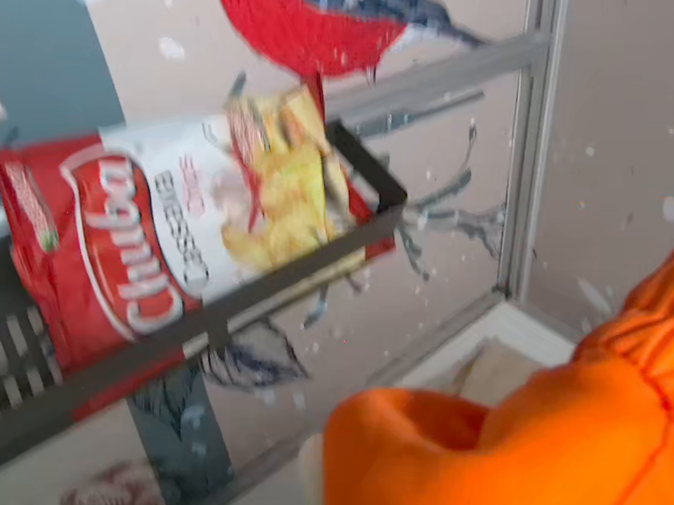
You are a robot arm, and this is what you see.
Can you tell how far the spot at pixel (155, 305) is from the camera?
A) 14.7in
B) 9.6in

A

Roughly how much farther back than the spot at pixel (239, 142) is the spot at pixel (404, 45)?
A) 8.0in
B) 33.4in
C) 3.9in
D) 16.3in

A

Say the depth of the spot at pixel (580, 88).
A) 13.6in
B) 28.4in

B

If I drew a straight line from the spot at pixel (580, 88) to the spot at pixel (155, 305), how long would it be?
A) 25.3in
B) 49.7in

A

Estimate the distance that separates the spot at pixel (239, 142) and the spot at pixel (418, 304).
A) 30.8in
B) 19.9in

B

Say the depth of the spot at pixel (386, 130).
A) 83.6in
B) 25.6in
C) 14.1in
D) 46.2in

B

